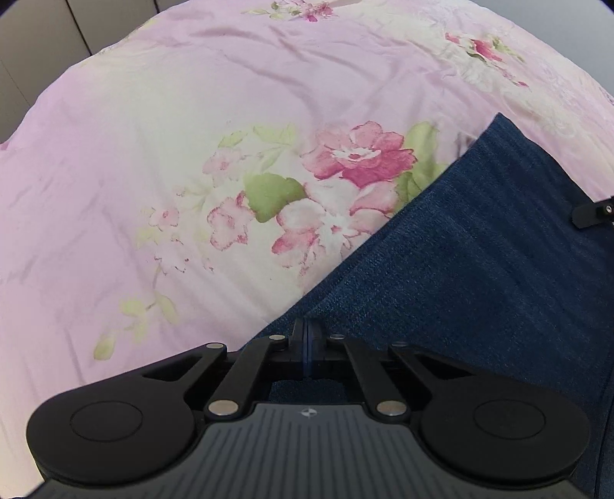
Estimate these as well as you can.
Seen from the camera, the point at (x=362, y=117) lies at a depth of 24.6 centimeters.
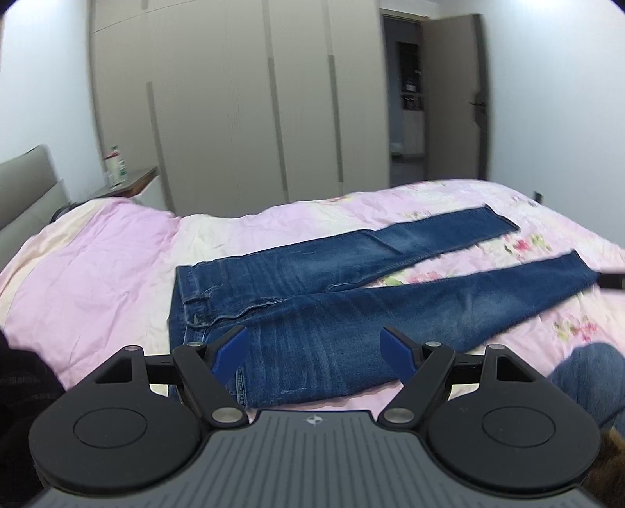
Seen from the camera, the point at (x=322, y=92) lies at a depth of 176.1 centimeters.
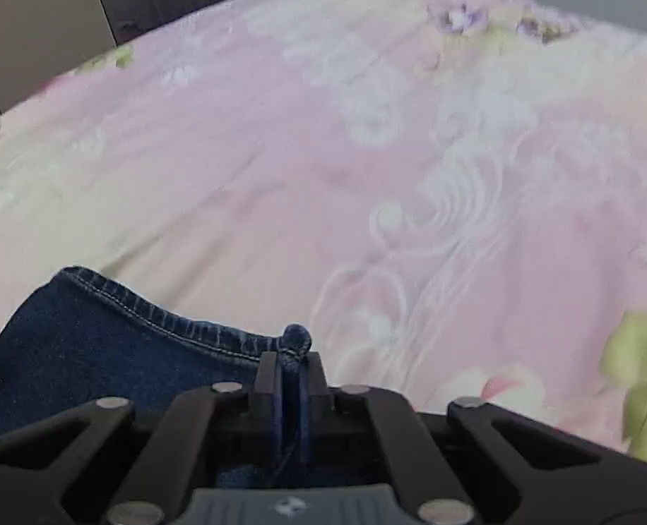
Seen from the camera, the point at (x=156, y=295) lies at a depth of 26.3 centimeters.
